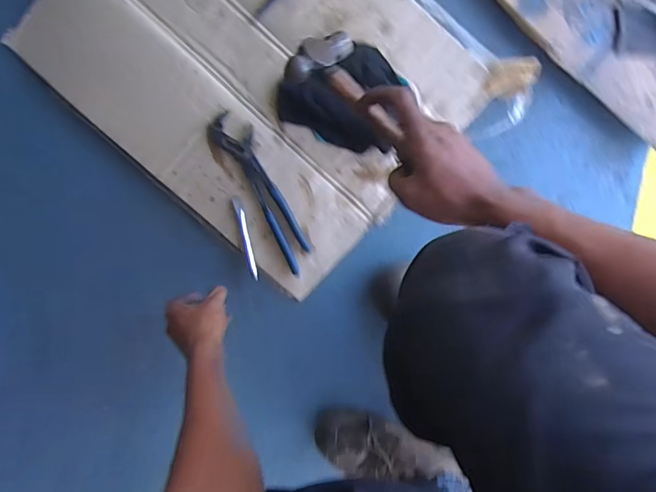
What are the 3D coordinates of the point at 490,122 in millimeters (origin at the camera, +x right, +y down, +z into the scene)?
(242, -185, 664)

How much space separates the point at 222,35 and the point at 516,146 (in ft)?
1.560

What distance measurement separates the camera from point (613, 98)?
64.0 cm

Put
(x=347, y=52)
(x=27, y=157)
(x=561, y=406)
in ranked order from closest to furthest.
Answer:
(x=561, y=406), (x=347, y=52), (x=27, y=157)

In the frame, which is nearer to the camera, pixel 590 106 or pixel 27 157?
pixel 590 106

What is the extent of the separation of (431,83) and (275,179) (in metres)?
0.271

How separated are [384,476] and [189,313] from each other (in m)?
0.380

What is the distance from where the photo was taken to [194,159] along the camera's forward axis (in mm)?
663

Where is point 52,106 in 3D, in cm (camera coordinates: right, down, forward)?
(-46.5, -23.5, 72.6)

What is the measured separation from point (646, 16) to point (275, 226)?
62.0 cm

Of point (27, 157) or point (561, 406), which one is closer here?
point (561, 406)

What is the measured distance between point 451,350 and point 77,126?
2.456 ft

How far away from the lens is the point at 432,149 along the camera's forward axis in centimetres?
41.5

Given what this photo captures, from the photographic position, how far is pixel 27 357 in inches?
26.35

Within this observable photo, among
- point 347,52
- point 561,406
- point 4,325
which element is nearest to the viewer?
point 561,406

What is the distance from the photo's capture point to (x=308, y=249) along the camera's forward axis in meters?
0.680

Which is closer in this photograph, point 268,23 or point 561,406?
point 561,406

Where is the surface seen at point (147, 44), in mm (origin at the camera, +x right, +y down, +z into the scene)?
(-268, -299, 640)

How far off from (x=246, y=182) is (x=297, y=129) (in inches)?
4.38

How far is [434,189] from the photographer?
1.360 feet

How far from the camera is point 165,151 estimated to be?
65.8cm

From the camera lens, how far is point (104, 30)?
64.1cm

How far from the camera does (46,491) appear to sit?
81.1cm
